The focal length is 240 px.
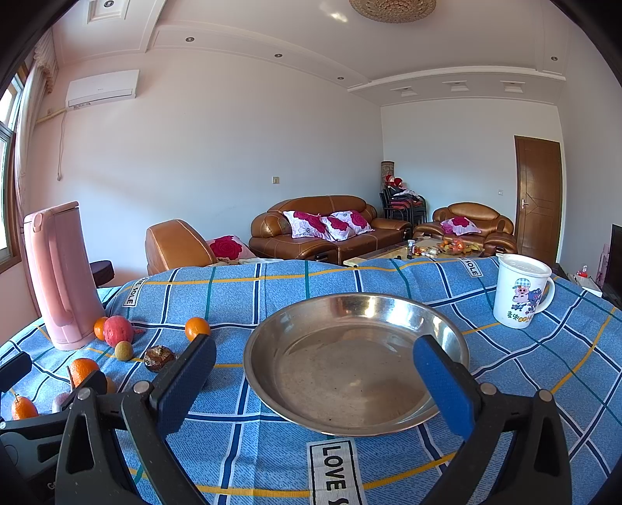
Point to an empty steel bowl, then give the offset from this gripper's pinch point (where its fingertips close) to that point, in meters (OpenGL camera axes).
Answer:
(356, 361), offset (0.047, -0.071, -0.126)

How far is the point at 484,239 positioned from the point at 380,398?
331.3 cm

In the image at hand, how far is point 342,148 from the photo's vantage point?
3.48m

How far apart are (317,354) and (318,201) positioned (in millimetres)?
2934

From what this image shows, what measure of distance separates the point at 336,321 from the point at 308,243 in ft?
6.28

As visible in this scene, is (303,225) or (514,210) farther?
(514,210)

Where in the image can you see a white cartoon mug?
[521, 291]

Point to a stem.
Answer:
(13, 392)

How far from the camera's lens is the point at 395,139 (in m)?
4.00

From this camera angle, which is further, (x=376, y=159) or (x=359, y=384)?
(x=376, y=159)

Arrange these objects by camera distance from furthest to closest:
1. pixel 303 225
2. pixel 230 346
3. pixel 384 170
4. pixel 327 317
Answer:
pixel 384 170, pixel 303 225, pixel 327 317, pixel 230 346

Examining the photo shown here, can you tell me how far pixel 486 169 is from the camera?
2939 millimetres

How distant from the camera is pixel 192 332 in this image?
0.905ft

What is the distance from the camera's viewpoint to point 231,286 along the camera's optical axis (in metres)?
0.36

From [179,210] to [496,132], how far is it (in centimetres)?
473.4

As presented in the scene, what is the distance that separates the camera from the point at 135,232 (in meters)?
1.84

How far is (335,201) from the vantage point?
324.1cm

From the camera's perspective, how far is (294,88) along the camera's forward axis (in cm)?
266.4

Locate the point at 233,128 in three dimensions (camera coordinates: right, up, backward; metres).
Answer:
(-0.918, 1.588, -2.292)

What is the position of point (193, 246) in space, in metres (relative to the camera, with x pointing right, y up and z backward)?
(-0.650, 0.114, -1.178)
